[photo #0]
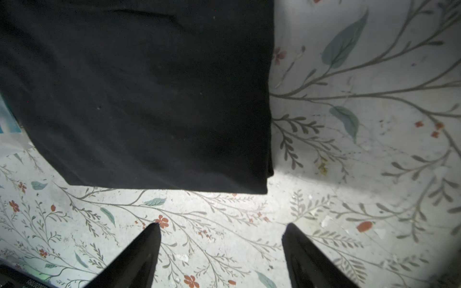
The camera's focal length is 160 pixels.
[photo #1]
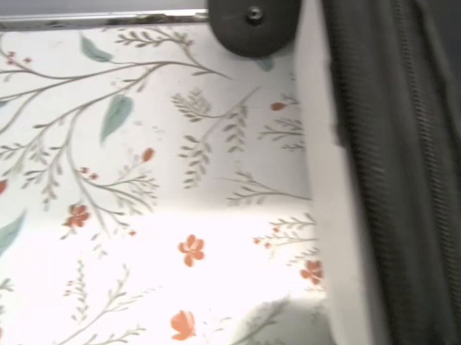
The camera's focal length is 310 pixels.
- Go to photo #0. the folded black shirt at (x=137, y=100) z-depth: 0.115 m
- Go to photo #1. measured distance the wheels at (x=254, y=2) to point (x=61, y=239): 0.171 m
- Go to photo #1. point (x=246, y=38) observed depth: 0.202 m
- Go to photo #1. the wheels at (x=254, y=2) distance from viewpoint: 0.184 m
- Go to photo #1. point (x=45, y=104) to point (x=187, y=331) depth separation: 0.041 m
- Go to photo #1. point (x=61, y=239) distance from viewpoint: 0.204 m
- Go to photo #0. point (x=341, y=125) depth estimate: 0.110 m
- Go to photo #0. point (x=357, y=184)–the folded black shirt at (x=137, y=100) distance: 0.167 m
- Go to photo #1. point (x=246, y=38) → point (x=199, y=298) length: 0.151 m
